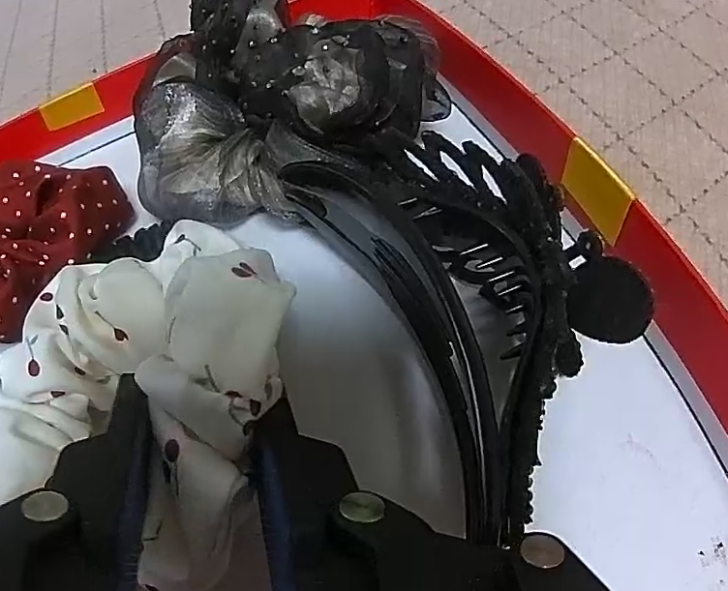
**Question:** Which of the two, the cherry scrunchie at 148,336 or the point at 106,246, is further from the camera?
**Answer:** point at 106,246

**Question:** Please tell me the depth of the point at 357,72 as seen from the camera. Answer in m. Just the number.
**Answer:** 0.145

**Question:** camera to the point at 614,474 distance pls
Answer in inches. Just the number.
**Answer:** 4.8

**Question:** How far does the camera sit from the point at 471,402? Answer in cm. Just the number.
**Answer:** 10.2

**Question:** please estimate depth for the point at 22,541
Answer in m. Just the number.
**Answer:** 0.063

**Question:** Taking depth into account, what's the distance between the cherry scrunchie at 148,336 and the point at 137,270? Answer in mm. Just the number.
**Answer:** 16

